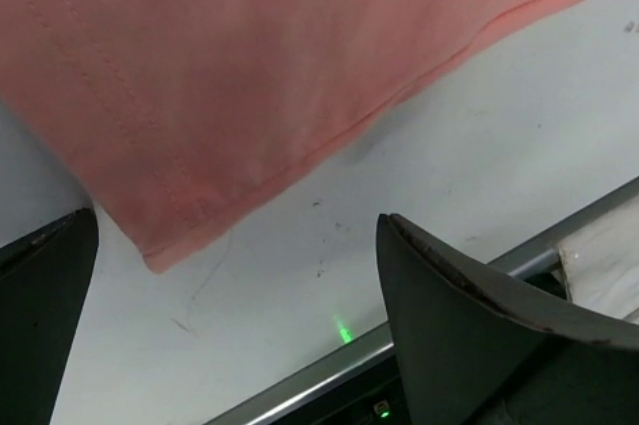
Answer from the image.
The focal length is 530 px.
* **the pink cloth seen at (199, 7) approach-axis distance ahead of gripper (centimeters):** 2.3
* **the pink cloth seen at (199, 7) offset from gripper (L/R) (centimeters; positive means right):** -0.7
